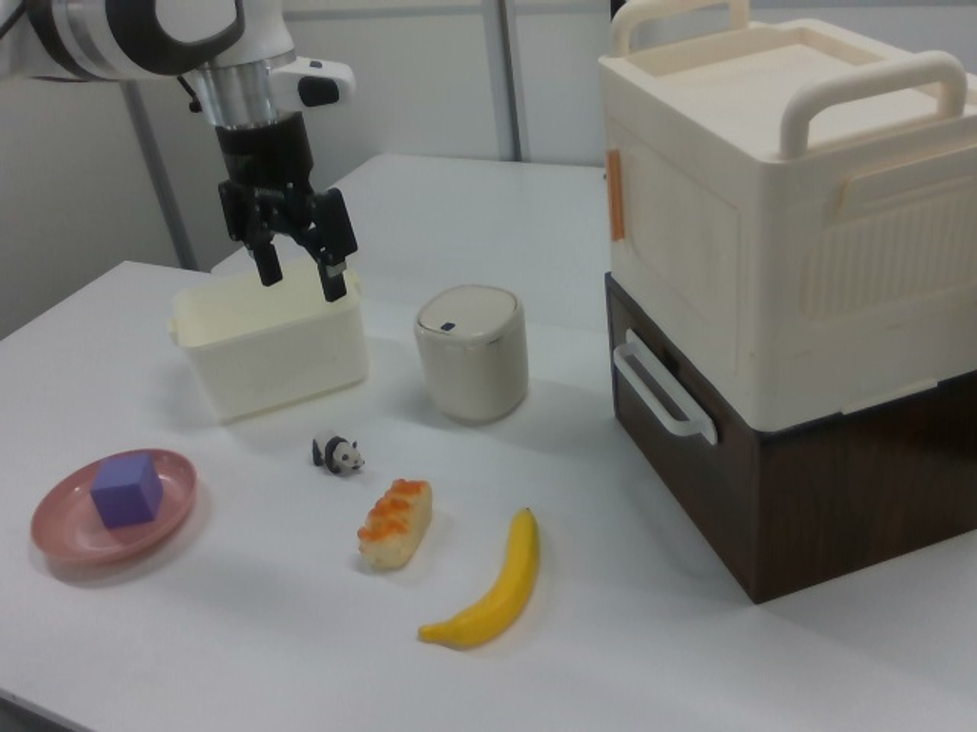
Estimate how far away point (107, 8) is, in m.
0.636
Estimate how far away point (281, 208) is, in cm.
81.6
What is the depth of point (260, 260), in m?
0.886
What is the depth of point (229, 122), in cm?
76.0
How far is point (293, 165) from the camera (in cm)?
79.4
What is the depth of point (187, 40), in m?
0.665
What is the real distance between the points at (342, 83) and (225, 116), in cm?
10.0
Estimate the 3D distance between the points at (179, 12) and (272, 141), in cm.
14.0
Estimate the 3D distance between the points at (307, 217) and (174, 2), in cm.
22.2
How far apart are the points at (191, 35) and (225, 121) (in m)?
0.101
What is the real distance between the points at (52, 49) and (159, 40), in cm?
9.8
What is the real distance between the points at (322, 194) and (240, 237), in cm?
13.6
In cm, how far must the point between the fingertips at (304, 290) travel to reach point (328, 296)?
5.0
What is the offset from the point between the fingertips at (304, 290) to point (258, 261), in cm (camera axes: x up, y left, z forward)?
2.8, 4.5, 0.6
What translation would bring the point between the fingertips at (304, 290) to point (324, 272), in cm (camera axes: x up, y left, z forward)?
1.2, -2.8, -5.0
